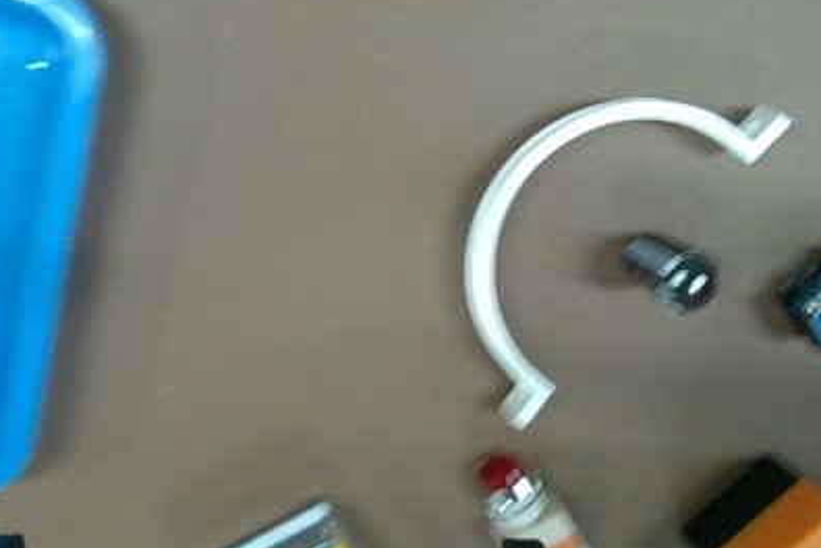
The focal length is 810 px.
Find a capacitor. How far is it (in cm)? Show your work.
Location: (672, 270)
Edge pixels: (624, 249), (713, 294)
Size in pixels = sqrt((713 - 624)^2 + (294 - 249)^2) = 100 px
Real size ≈ 4.8 cm
Depth = focal length * real size / size in pixels = 810 * 4.8 / 100 = 38.9 cm
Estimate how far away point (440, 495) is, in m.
0.454
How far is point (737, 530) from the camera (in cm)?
43.3
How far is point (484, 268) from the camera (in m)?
0.399
